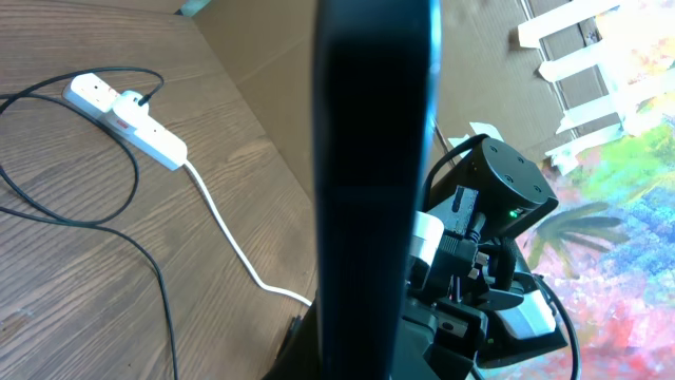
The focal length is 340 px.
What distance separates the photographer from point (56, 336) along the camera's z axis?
1.269 ft

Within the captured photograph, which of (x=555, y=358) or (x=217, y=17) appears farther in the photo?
(x=555, y=358)

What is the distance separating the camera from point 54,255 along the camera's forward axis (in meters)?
0.418

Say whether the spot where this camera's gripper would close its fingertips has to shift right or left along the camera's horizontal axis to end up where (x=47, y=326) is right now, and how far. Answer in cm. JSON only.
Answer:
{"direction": "left", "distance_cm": 32.7}

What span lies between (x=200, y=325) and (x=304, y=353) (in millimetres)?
565

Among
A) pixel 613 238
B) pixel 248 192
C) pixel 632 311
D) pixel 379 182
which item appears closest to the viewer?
pixel 379 182

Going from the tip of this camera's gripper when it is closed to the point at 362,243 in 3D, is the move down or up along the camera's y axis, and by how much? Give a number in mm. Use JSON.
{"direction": "up", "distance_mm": 26}

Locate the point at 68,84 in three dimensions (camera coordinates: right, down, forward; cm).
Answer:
(-41.3, -16.1, 51.8)

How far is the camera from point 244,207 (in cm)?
78.3

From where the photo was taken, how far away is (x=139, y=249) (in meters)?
0.519

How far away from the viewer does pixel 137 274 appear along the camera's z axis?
49.9 centimetres

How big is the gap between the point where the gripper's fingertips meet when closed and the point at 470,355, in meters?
0.148

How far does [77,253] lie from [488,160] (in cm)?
49.9

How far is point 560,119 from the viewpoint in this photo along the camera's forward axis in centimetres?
88.9

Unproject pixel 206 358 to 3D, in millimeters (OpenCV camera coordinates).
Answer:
(-209, 265, 539)

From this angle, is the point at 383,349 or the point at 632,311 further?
the point at 632,311

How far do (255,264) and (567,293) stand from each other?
1.003 meters

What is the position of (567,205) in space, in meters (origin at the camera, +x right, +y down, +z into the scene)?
(0.663, 0.042, 0.982)

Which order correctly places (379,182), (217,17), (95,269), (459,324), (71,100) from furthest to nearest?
(217,17) > (71,100) > (95,269) > (459,324) > (379,182)

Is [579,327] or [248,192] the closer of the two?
[248,192]

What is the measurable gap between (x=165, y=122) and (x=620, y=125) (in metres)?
1.089

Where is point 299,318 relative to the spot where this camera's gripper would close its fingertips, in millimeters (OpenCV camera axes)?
(-88, 254, 677)

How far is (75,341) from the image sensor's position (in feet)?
1.311

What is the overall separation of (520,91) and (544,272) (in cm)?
58.6

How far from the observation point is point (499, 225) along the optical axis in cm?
23.5

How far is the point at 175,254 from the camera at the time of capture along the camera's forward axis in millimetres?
571

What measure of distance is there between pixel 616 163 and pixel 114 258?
1.162 meters
